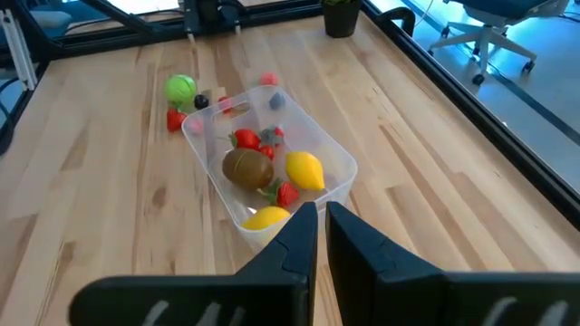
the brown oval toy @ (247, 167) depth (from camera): 0.355m
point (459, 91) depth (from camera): 0.486m
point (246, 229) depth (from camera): 0.300m
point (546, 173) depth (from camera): 0.375m
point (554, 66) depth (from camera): 1.978m
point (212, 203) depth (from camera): 0.384m
